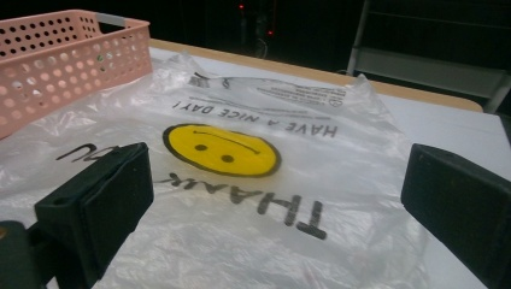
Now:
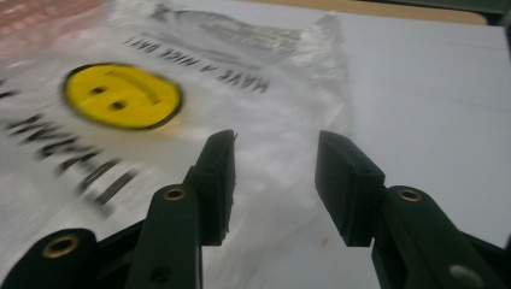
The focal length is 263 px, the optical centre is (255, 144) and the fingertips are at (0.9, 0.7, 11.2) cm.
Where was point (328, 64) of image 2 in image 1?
[374, 111]
